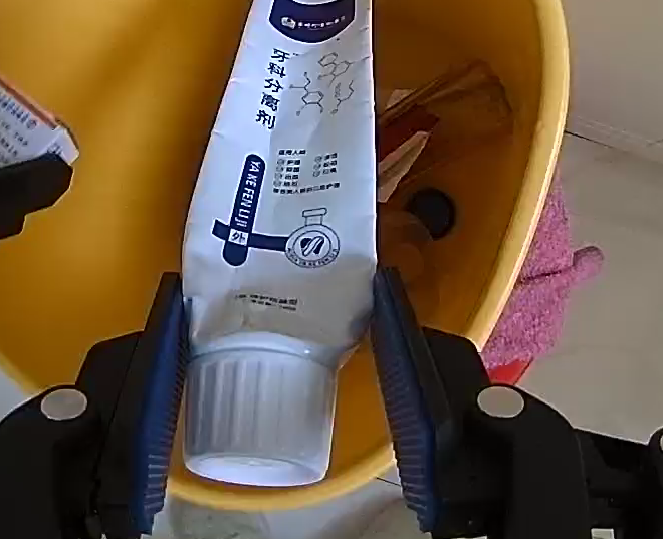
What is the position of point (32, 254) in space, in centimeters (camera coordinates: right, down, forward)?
(-13.0, -0.2, 25.0)

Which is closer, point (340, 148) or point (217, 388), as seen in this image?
point (217, 388)

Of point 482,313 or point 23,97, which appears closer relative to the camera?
point 482,313

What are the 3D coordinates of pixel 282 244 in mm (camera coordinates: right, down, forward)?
(-10, -5, 130)

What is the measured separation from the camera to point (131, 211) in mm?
317

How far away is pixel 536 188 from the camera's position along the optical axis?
13.7 cm

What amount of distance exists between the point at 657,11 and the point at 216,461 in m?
0.23

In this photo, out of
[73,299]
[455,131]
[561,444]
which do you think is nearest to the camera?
[561,444]

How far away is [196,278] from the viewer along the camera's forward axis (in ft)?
0.39

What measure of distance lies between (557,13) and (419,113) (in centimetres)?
20.4

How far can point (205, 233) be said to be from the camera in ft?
0.42

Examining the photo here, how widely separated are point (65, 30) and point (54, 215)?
0.283ft

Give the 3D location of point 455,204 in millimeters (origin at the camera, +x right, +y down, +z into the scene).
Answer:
(72, -36, 352)

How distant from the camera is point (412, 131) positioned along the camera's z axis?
333 mm

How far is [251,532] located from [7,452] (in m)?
0.69

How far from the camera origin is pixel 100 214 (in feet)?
0.97

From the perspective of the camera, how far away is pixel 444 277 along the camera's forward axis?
33.7 cm

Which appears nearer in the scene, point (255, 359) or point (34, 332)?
point (255, 359)

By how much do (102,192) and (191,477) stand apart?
0.17 metres

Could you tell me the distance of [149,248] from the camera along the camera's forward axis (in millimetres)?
321

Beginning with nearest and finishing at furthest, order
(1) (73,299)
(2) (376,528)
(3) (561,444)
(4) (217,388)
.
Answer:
1. (3) (561,444)
2. (4) (217,388)
3. (1) (73,299)
4. (2) (376,528)

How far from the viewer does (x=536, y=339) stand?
0.39 metres

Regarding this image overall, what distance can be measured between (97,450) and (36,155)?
0.379 ft
